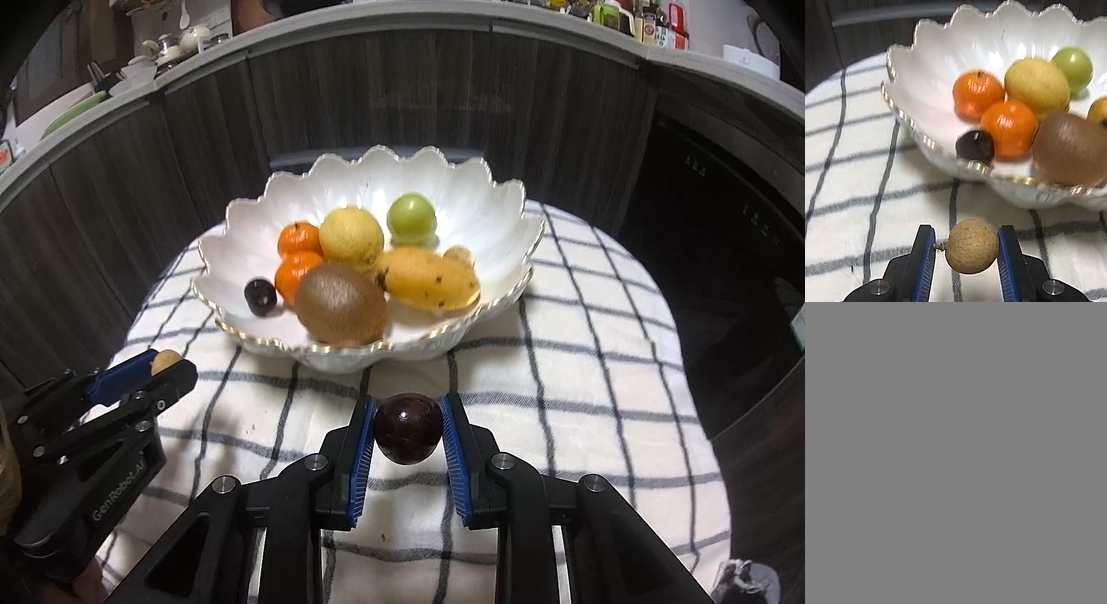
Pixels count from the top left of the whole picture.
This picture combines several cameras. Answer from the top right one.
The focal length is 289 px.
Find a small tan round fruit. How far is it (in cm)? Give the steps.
Location: (971, 245)
Edge pixels: (951, 267), (992, 226)
Span in the image = sqrt((992 - 951)^2 + (267 - 226)^2) = 58 px
True span: about 2.4 cm
Distance = focal length * true span / span in the image = 289 * 2.4 / 58 = 12.0 cm
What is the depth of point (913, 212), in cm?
21.0
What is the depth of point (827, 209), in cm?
21.0
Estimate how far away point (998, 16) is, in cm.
32.8
